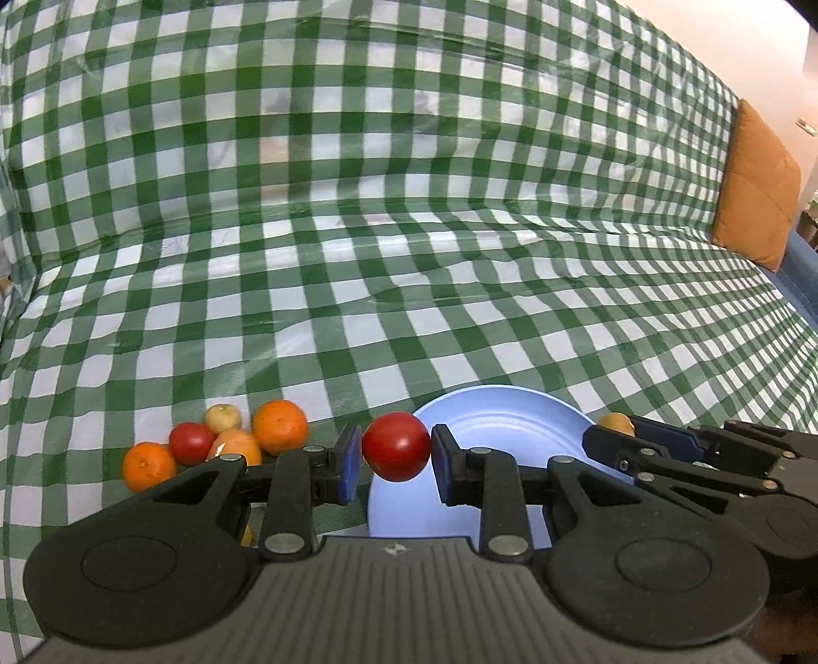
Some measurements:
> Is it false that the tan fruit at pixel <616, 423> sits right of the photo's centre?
No.
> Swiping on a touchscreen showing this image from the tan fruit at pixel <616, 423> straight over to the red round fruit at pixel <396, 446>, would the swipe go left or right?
Left.
